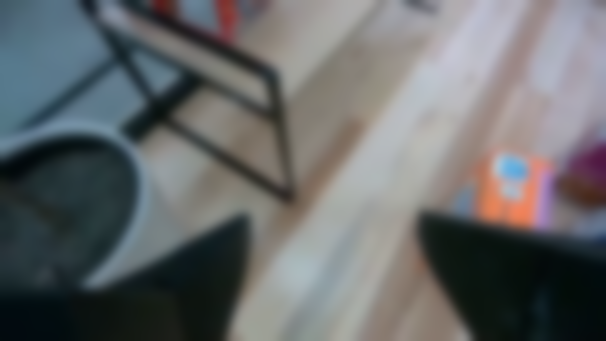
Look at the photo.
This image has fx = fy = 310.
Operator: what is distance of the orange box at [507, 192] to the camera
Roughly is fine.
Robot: About 20 cm
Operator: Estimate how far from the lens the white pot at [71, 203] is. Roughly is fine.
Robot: About 21 cm
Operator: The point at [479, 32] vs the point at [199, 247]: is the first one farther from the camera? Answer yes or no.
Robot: Yes
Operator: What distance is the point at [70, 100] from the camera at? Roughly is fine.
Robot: About 152 cm
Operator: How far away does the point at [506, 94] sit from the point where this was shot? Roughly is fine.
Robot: About 40 cm
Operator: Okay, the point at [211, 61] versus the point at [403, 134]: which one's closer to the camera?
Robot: The point at [211, 61]
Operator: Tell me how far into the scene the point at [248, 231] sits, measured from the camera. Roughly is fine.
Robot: About 11 cm
